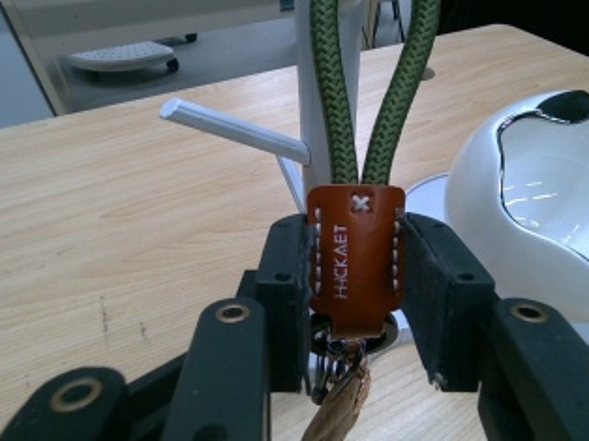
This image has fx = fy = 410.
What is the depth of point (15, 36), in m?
1.16
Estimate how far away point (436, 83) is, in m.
0.49
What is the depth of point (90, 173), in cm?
35.7
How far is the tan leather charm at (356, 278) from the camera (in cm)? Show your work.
True size ~ 3.5 cm
Opposite edges: (356, 186), (356, 336)
Size in pixels = 336 - 186 = 150 px
Distance = focal length * true size / size in pixels = 410 * 3.5 / 150 = 9.6 cm
